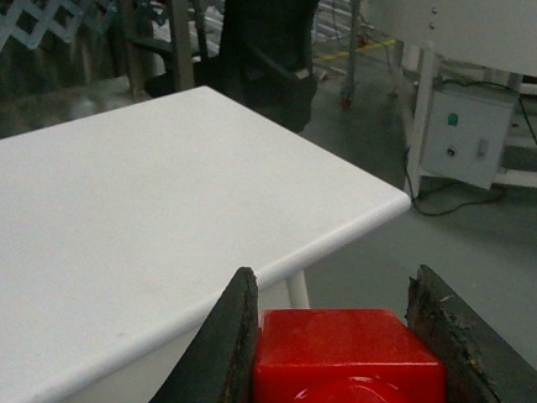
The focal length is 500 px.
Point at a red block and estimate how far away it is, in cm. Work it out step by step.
Location: (348, 380)
Endpoints: (253, 386), (445, 386)
Apparent span = 445 - 253 = 192 px
Physical span ≈ 3.1 cm
Depth = focal length × physical span / apparent span = 500 × 3.1 / 192 = 8.1 cm
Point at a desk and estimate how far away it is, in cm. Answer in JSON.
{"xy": [72, 242], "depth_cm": 54.2}
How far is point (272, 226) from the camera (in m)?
0.564
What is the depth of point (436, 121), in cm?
170.7
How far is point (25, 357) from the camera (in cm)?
40.9
